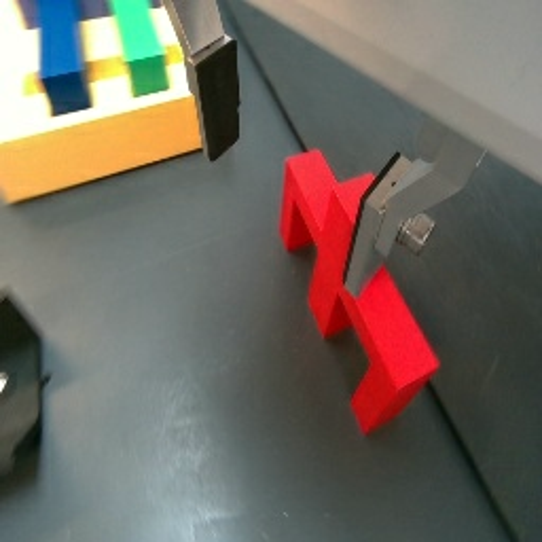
**Question:** Does the camera see the surface at (189, 354) from a shorter distance than the surface at (265, 138)? Yes or no?
**Answer:** Yes.

**Question:** What is the distance between the camera and the surface at (153, 464)? Tell me briefly.
**Answer:** About 22.2 cm from the camera.

**Question:** Of the surface at (147, 242) and the surface at (426, 286), which lies nearer to the camera? Answer in a sentence.
**Answer:** That's the surface at (426, 286).

**Question:** Who is nearer to the camera, the surface at (81, 488) or the surface at (96, 246)? Tell me briefly.
**Answer:** The surface at (81, 488).

